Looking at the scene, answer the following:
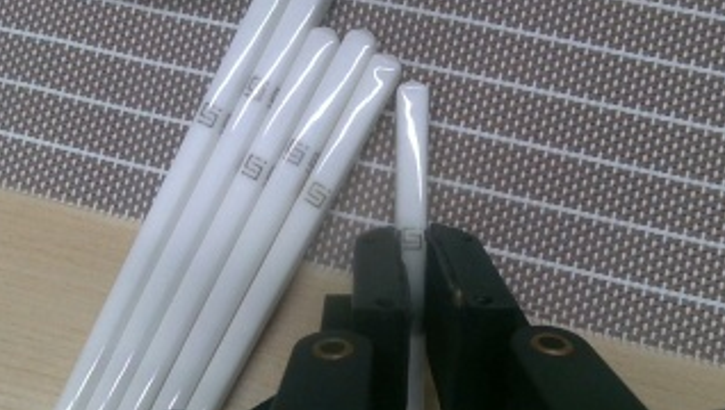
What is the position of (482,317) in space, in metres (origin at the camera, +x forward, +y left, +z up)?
(0.071, -0.017, -0.016)

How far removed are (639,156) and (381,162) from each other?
0.059m

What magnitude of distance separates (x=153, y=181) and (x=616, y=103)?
11.1 centimetres

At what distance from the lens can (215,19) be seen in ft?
0.407

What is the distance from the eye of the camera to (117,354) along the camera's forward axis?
0.112 m

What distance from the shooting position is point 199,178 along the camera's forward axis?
115 millimetres

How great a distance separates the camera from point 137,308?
113 mm

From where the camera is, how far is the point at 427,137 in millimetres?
116

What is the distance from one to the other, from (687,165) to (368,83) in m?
0.075

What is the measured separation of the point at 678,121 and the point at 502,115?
39 mm

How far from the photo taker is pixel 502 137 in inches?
4.54

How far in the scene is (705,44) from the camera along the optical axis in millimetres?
114

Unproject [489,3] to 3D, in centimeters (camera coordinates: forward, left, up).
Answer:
(11.9, -3.0, 4.8)

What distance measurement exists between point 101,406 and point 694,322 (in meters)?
0.135

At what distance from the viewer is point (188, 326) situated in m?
0.113

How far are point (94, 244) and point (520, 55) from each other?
0.112m

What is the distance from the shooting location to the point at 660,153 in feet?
0.368

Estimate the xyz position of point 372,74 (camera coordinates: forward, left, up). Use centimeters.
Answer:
(11.5, -0.2, 3.0)
